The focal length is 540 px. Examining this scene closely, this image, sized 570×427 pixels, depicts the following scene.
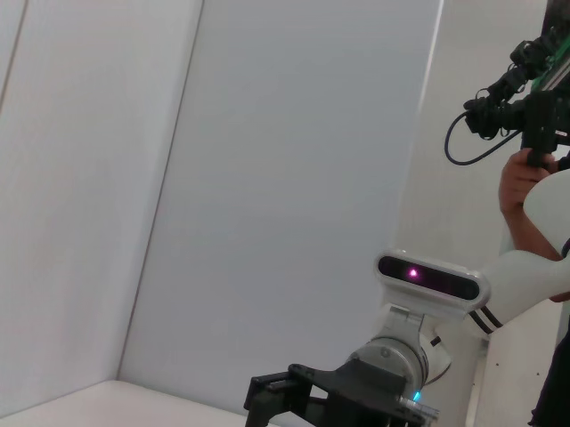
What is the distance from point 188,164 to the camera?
2.898 ft

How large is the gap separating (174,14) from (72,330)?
1.596 ft

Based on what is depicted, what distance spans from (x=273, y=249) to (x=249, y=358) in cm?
17.0

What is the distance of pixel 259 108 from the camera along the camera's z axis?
87.4 centimetres

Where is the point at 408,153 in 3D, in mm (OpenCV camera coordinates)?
(196, -95, 823)

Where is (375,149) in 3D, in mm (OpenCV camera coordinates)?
(148, -104, 832)

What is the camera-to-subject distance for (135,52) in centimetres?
74.6

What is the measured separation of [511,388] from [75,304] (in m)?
1.256

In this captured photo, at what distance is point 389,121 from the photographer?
0.833 m

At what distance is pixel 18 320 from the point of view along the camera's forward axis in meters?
0.610

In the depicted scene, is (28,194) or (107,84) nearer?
(28,194)

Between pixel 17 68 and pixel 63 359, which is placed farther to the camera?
pixel 63 359

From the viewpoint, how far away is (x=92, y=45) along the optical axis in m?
0.649

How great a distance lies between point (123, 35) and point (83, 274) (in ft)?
1.041

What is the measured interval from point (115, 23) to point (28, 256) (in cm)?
30.6

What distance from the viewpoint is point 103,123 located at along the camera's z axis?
0.701m

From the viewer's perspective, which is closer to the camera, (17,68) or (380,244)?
(17,68)

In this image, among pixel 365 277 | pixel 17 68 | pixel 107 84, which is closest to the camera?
pixel 17 68

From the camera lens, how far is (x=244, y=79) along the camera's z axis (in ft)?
2.901

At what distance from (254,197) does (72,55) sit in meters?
0.344

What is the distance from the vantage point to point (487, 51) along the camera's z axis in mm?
1566

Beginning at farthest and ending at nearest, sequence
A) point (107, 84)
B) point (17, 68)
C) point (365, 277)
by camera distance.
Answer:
point (365, 277) > point (107, 84) > point (17, 68)

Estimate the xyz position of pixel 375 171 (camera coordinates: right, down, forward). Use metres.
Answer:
(0.147, -0.069, 0.829)
